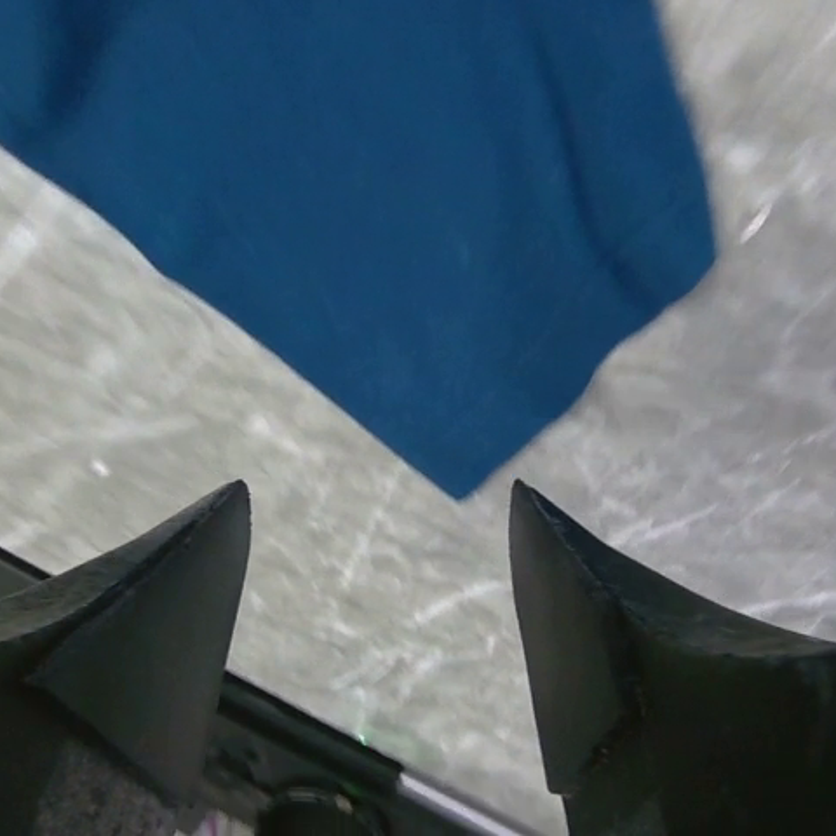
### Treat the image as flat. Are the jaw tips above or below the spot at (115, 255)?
The jaw tips appear below the spot at (115, 255) in the image.

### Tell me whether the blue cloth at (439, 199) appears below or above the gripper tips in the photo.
In the photo, the blue cloth at (439, 199) is above the gripper tips.

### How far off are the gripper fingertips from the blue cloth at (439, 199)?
11.2 centimetres away.

